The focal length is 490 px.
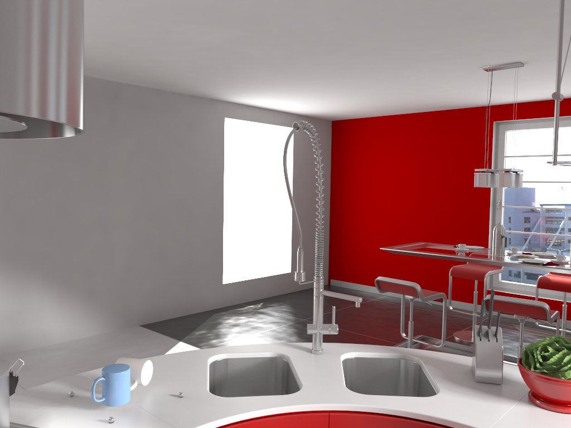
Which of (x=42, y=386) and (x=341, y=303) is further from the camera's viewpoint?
(x=341, y=303)

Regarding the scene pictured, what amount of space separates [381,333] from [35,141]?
3.91 m

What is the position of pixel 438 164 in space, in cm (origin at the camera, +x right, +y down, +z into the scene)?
(204, -67, 661)

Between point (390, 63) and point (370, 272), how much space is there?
3883 mm

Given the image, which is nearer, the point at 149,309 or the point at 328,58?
the point at 328,58

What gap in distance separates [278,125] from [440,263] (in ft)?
9.54

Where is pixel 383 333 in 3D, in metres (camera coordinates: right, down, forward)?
(1.05, 1.28, 5.29)

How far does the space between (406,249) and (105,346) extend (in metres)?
2.98

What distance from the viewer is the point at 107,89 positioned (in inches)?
197

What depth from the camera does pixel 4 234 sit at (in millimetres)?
4373

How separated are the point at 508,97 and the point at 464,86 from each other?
0.89 m

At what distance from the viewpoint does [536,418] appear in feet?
4.78

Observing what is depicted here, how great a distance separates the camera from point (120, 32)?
343 centimetres

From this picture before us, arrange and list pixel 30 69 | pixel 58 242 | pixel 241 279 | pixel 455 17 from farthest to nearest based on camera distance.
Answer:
pixel 241 279, pixel 58 242, pixel 455 17, pixel 30 69

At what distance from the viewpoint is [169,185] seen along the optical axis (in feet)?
18.5

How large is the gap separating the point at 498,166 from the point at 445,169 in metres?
0.65

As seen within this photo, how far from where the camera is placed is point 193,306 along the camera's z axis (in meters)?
5.95

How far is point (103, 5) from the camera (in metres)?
2.92

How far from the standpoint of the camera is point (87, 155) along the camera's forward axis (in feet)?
16.1

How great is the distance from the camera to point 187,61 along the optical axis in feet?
13.8

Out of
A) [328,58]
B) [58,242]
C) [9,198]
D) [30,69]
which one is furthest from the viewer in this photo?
[58,242]

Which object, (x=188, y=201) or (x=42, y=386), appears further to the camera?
(x=188, y=201)

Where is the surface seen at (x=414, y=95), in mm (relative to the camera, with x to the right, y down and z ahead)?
(1451, -1332, 5559)
